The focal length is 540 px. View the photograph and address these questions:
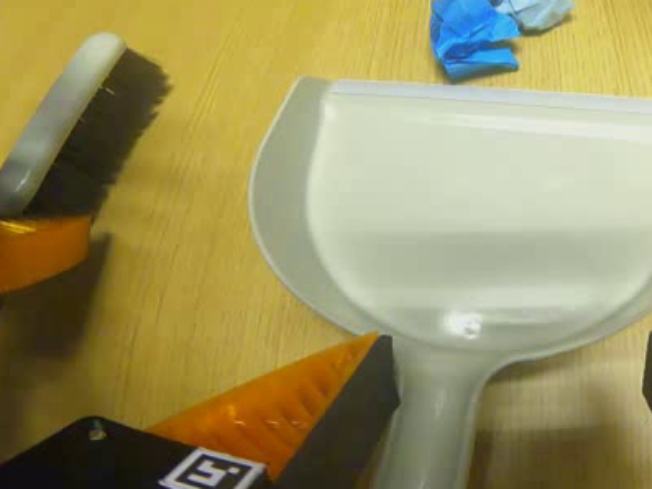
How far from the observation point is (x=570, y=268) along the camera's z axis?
0.20 meters

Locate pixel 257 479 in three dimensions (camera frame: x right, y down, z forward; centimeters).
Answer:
(-1.8, 5.1, 9.2)

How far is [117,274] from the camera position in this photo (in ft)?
0.87

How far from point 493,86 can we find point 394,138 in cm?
6.4

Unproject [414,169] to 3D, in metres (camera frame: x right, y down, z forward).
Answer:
(0.040, -0.038, 0.231)

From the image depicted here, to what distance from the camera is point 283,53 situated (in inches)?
11.46

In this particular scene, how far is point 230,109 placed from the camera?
28.5 centimetres

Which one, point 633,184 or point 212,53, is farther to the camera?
point 212,53

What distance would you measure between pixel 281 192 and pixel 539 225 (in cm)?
11.0

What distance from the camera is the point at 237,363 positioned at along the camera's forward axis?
231mm

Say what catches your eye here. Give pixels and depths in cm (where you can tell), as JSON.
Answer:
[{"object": "white dustpan", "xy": [486, 204], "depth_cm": 21.6}, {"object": "broom", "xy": [59, 130]}]

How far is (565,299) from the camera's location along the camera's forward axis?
0.19 m

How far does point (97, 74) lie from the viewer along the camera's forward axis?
25.4 cm

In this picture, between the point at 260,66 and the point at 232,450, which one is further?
the point at 260,66

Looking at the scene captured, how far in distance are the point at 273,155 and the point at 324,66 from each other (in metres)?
0.09

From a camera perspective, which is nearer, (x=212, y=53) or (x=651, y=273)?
(x=651, y=273)

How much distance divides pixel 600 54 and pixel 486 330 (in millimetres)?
178

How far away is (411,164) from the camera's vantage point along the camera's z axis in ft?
0.76
